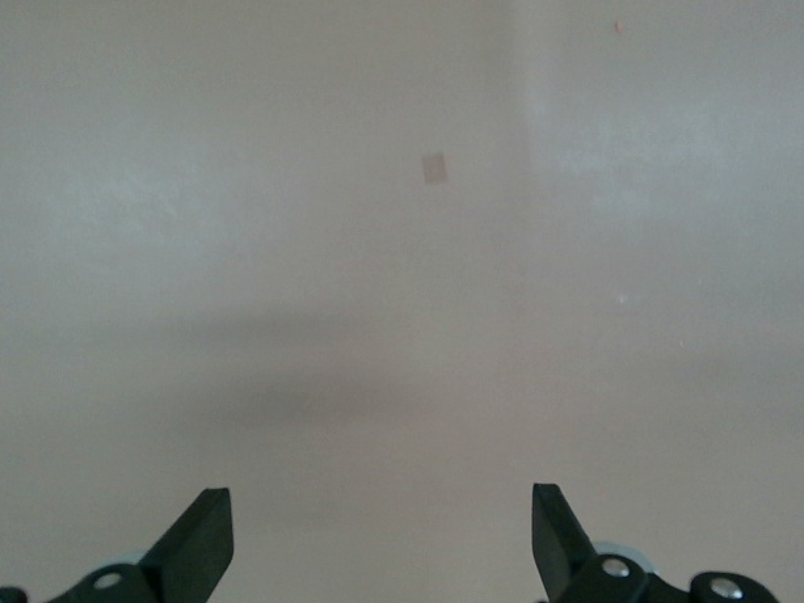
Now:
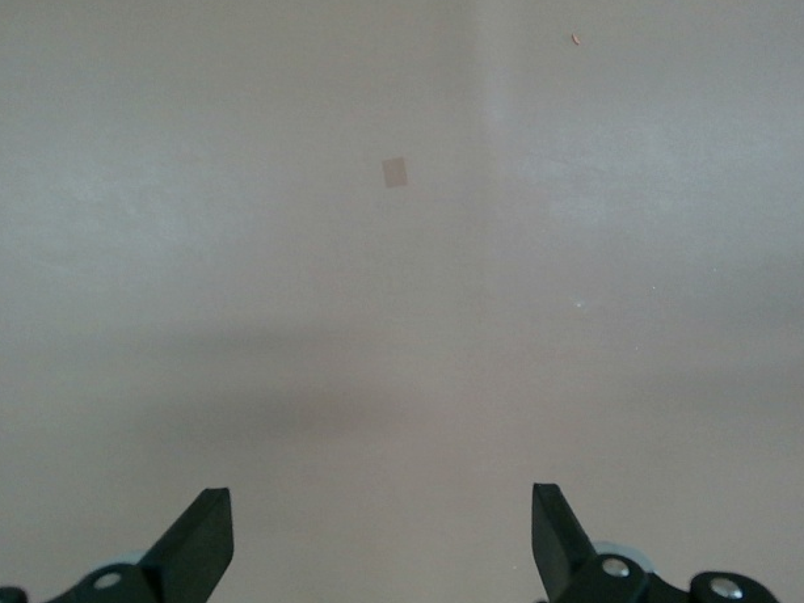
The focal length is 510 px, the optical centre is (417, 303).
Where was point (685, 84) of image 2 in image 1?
[734, 71]
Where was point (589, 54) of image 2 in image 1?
[633, 42]
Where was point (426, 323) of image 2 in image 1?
[467, 319]
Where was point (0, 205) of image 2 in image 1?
[45, 207]
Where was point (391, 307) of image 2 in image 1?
[431, 304]
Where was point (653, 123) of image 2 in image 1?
[700, 113]
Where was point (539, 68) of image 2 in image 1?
[582, 59]
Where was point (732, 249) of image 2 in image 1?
[782, 241]
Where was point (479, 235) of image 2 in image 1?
[520, 230]
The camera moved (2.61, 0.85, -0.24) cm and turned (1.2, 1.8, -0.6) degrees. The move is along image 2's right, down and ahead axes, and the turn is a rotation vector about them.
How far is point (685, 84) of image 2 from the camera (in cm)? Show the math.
Match in image 1: (734, 71)
Lens distortion: small
With the camera's turn undone = (734, 71) rotated by (-1.2, -1.8, 0.6) degrees = (712, 91)
Shift in x = 712 − 685 = 27 px
Pixels from centre = 712 − 417 = 295 px
Depth = (focal length × move right − pixels from centre × move ahead) ÷ shift = (510 × 2.61 − 295 × (-0.24)) ÷ 27 = (1331.1 − (-70.8)) ÷ 27 = 1401.9 ÷ 27 = 51.9 cm
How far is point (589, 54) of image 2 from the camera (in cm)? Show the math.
Match in image 1: (633, 42)
Lens distortion: small
With the camera's turn undone = (633, 42) rotated by (-1.2, -1.8, 0.6) degrees = (615, 61)
Shift in x = 615 − 589 = 26 px
Pixels from centre = 615 − 417 = 198 px
Depth = (focal length × move right − pixels from centre × move ahead) ÷ shift = (510 × 2.61 − 198 × (-0.24)) ÷ 26 = (1331.1 − (-47.52)) ÷ 26 = 1378.62 ÷ 26 = 53.0 cm
